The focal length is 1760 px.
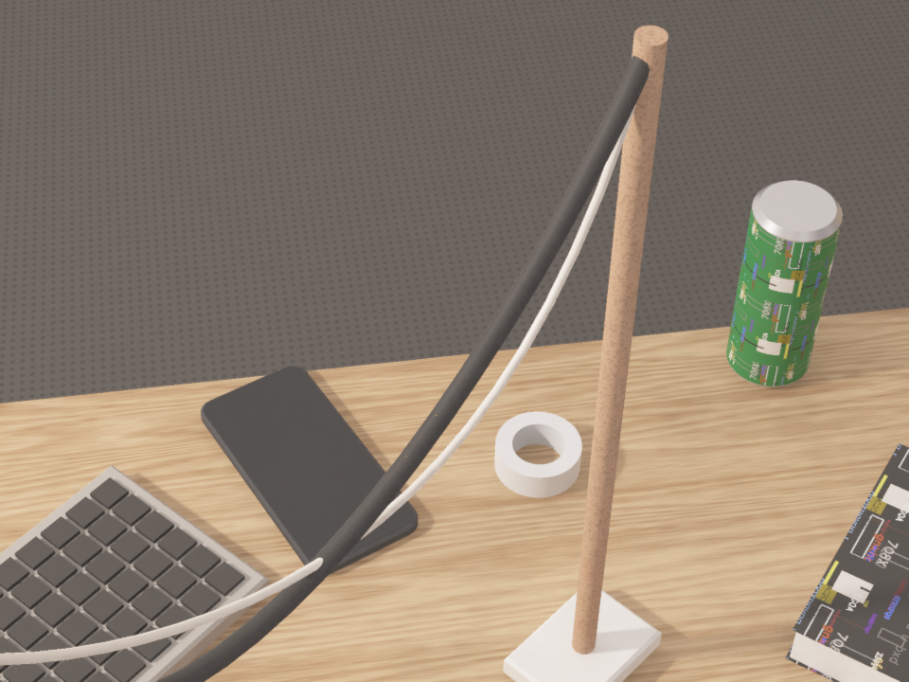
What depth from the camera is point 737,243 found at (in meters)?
2.191

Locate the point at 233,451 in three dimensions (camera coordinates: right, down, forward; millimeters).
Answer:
(-134, 67, 1065)

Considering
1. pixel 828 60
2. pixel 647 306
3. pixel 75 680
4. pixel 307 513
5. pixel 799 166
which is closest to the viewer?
pixel 75 680

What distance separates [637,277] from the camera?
0.755 metres

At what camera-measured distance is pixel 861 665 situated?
947 millimetres

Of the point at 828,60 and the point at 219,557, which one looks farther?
the point at 828,60

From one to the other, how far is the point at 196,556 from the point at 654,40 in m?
0.466

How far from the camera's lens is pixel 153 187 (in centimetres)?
225.4

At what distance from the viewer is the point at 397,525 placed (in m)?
1.028

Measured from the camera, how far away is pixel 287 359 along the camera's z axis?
2048mm

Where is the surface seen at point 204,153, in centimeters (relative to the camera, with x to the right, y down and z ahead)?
(-32.6, -24.4, 230.0)

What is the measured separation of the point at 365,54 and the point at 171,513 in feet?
4.957

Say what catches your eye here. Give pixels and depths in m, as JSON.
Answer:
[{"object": "phone", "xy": [302, 462], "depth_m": 1.060}]

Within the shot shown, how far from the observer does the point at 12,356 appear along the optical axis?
6.715 ft

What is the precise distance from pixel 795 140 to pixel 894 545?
140.2 centimetres

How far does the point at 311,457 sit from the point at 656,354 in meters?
0.237

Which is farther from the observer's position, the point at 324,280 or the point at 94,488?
the point at 324,280

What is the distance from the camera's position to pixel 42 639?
96.4 centimetres
